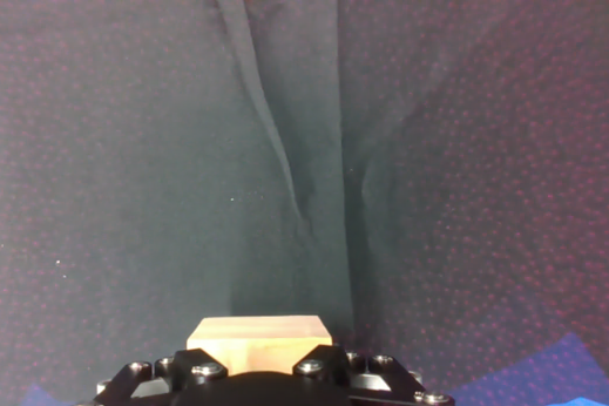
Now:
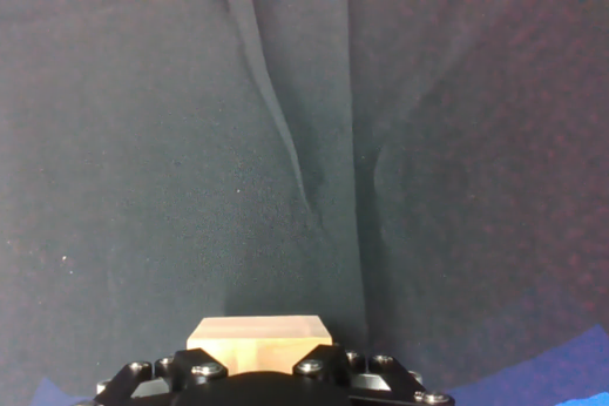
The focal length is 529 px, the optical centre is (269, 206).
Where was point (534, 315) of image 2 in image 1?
[513, 322]
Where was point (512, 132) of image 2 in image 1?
[489, 150]
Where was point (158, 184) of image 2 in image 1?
[155, 192]
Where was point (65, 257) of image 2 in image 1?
[58, 261]
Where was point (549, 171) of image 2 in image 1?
[524, 187]
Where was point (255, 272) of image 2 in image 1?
[247, 279]
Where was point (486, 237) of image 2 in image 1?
[467, 248]
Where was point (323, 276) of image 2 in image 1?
[313, 283]
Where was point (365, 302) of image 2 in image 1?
[353, 308]
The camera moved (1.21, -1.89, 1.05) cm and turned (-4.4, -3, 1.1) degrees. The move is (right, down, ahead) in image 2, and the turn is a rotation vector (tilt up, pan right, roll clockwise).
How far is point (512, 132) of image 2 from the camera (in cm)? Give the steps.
Same point in image 1: (489, 150)
Lens distortion: small
Without the rotation = (489, 150) rotated by (4.4, 3, -1.1) degrees = (524, 102)
Parallax in y = 102 - 132 = -30 px
Pixels from centre = 102 - 206 = -104 px
Depth = (focal length * move down - pixels from centre * move ahead) / parallax = (529 * (-1.89) - (-104) * 1.05) / (-30) = (-999.81 - (-109.2)) / (-30) = -890.61 / (-30) = 29.7 cm
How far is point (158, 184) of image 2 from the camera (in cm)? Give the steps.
Same point in image 1: (155, 192)
Lens distortion: small
Without the rotation = (155, 192) rotated by (4.4, 3, -1.1) degrees = (183, 153)
Parallax in y = 153 - 184 = -31 px
Pixels from centre = 153 - 206 = -53 px
Depth = (focal length * move down - pixels from centre * move ahead) / parallax = (529 * (-1.89) - (-53) * 1.05) / (-31) = (-999.81 - (-55.65)) / (-31) = -944.16 / (-31) = 30.5 cm
